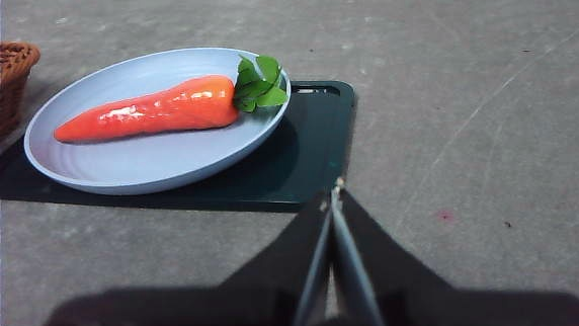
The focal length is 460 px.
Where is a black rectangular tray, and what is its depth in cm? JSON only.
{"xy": [300, 161], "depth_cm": 33.4}
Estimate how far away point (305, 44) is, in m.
0.522
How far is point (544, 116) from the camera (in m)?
0.372
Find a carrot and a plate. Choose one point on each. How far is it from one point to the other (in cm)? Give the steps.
Carrot: pixel (205, 102), depth ≈ 34.6 cm
Plate: pixel (140, 164), depth ≈ 33.6 cm
Gap in the image plane ≈ 6.4 cm
Depth gap = 34.6 - 33.6 = 1.0 cm
Straight-line distance = √(gap in the image plane² + depth gap²) = √(6.4² + 1.0²) = 6.5 cm
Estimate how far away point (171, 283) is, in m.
0.257
